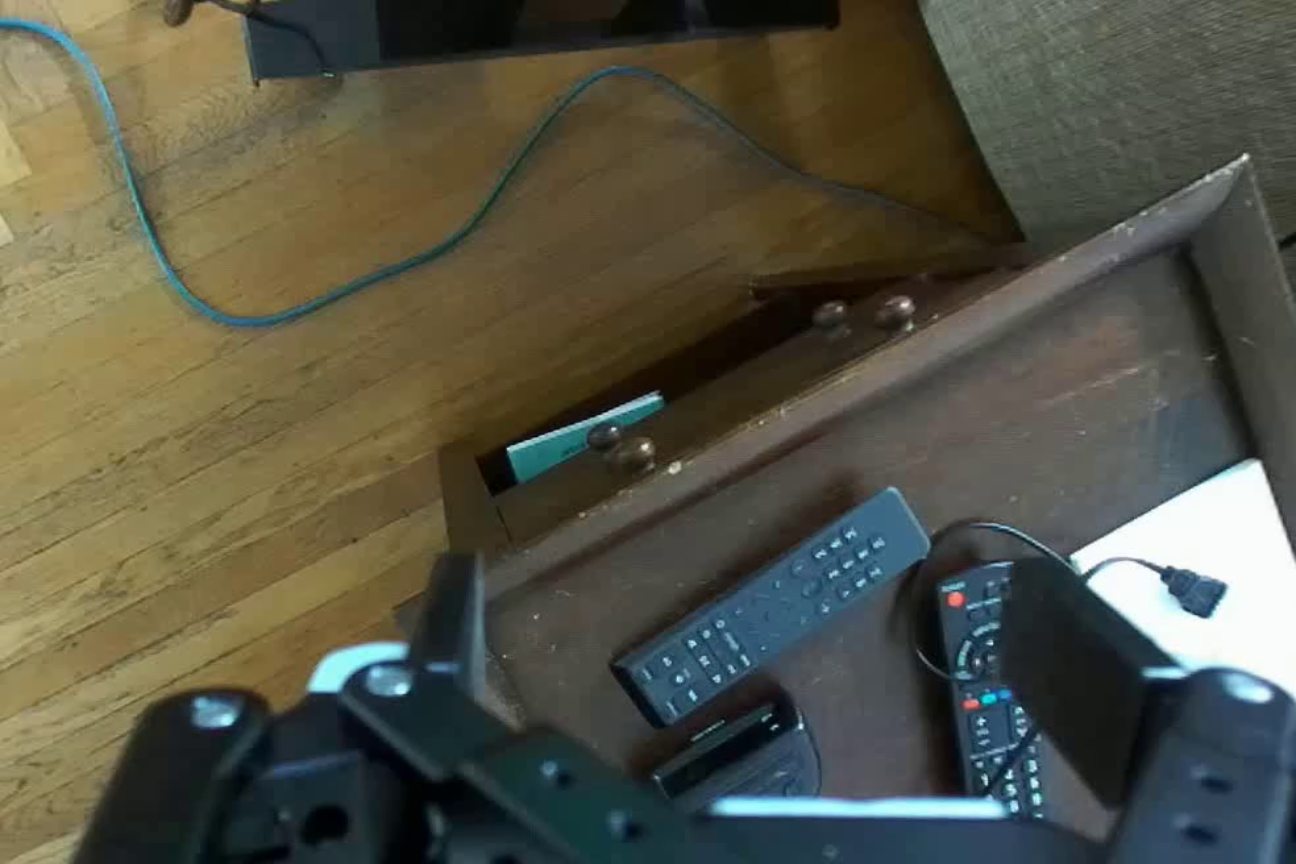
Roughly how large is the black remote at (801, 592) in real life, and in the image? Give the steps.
Actual size: about 17.9 cm
Opposite edges: (633, 698), (916, 520)
Apparent size = sqrt((916 - 633)^2 + (698 - 520)^2) = 334 px
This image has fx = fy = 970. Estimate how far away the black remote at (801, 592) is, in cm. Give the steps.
Distance from the camera = focal length * actual size / apparent size = 970 * 17.9 / 334 = 52.0 cm
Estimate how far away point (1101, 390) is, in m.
0.545
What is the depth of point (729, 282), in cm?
118.5
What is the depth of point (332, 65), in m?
0.999
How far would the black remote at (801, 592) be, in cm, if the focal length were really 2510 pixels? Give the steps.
Distance from the camera = focal length * actual size / apparent size = 2510 * 17.9 / 334 = 134.5 cm
